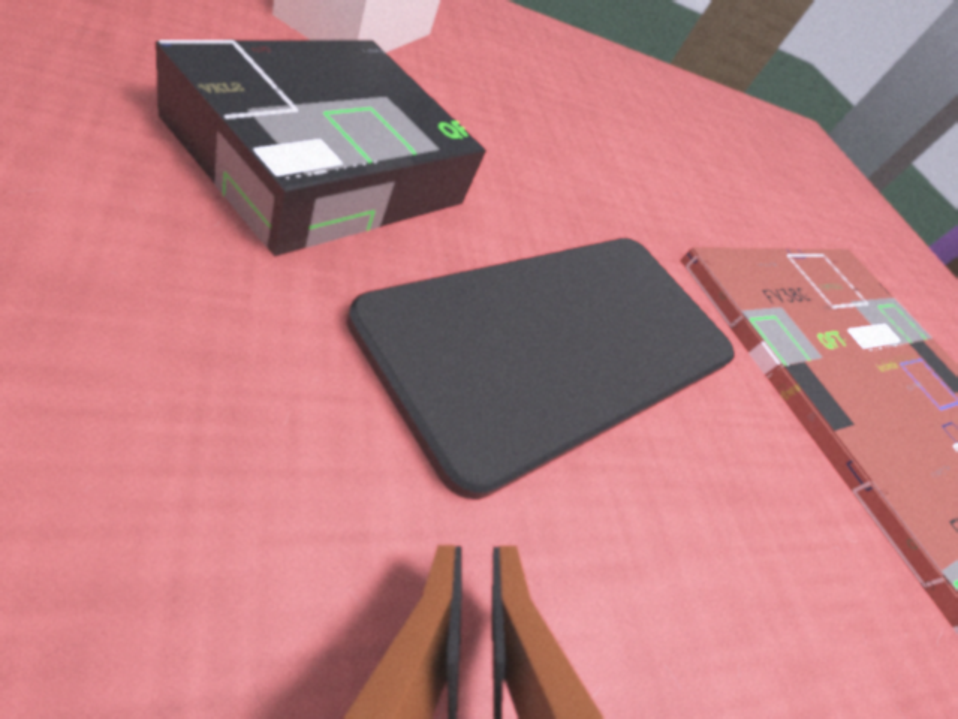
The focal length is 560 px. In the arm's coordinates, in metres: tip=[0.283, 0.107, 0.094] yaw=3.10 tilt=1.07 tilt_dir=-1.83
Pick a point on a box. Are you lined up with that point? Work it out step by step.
Box: pixel (313, 135)
Spot straight below the gripper: (459, 592)
Error right in the picture ≈ -0.068 m
Error up in the picture ≈ 0.130 m
Picture right, in the arm's axes = (cos(yaw), sin(yaw)) = (cos(3.10), sin(3.10)) = (-0.999, 0.042)
Picture up, in the arm's axes = (-sin(yaw), cos(yaw)) = (-0.042, -0.999)
Move = error right * picture right + error up * picture up = -0.068 * (-0.999, 0.042) + 0.130 * (-0.042, -0.999) = (0.062, -0.133) m
New position = tip + move = (0.283, 0.107) + (0.062, -0.133) = (0.345, -0.026) m
Distance to move = sqrt(0.062^2 + (-0.133)^2) = 0.147 m
Lined up (within 0.02 m)? 0.147 >= 0.02, so no
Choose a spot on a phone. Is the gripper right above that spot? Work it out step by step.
Phone: pixel (533, 357)
Spot straight below the gripper: (459, 592)
Error right in the picture ≈ 0.022 m
Error up in the picture ≈ 0.079 m
Picture right, in the arm's axes = (cos(yaw), sin(yaw)) = (cos(3.10), sin(3.10)) = (-0.999, 0.042)
Picture up, in the arm's axes = (-sin(yaw), cos(yaw)) = (-0.042, -0.999)
Move = error right * picture right + error up * picture up = 0.022 * (-0.999, 0.042) + 0.079 * (-0.042, -0.999) = (-0.025, -0.078) m
New position = tip + move = (0.283, 0.107) + (-0.025, -0.078) = (0.258, 0.029) m
Distance to move = sqrt((-0.025)^2 + (-0.078)^2) = 0.082 m
Lined up (within 0.02 m)? 0.082 >= 0.02, so no
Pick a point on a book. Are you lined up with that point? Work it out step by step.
Book: pixel (853, 388)
Spot straight below the gripper: (459, 592)
Error right in the picture ≈ 0.189 m
Error up in the picture ≈ 0.114 m
Picture right, in the arm's axes = (cos(yaw), sin(yaw)) = (cos(3.10), sin(3.10)) = (-0.999, 0.042)
Picture up, in the arm's axes = (-sin(yaw), cos(yaw)) = (-0.042, -0.999)
Move = error right * picture right + error up * picture up = 0.189 * (-0.999, 0.042) + 0.114 * (-0.042, -0.999) = (-0.194, -0.106) m
New position = tip + move = (0.283, 0.107) + (-0.194, -0.106) = (0.089, 0.001) m
Distance to move = sqrt((-0.194)^2 + (-0.106)^2) = 0.221 m
Lined up (within 0.02 m)? 0.221 >= 0.02, so no
